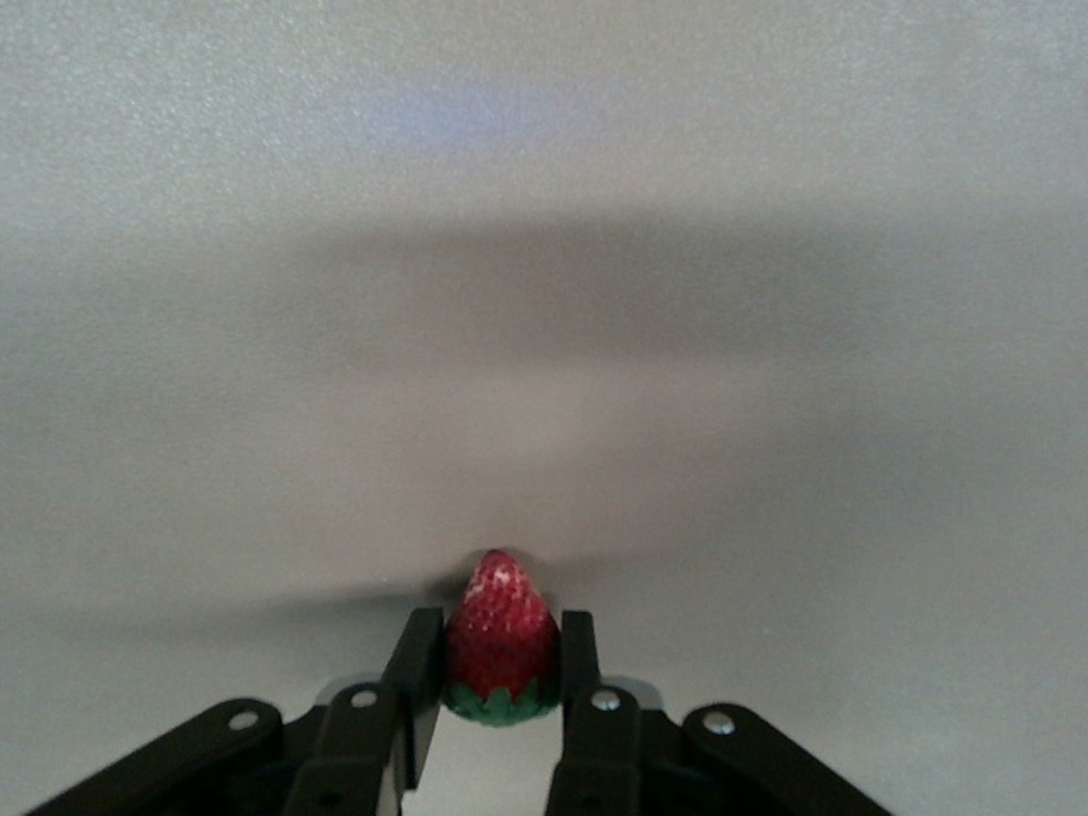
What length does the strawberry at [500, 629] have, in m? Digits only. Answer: 0.037
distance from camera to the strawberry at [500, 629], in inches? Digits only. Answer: 5.6
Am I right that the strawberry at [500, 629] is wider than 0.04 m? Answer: No
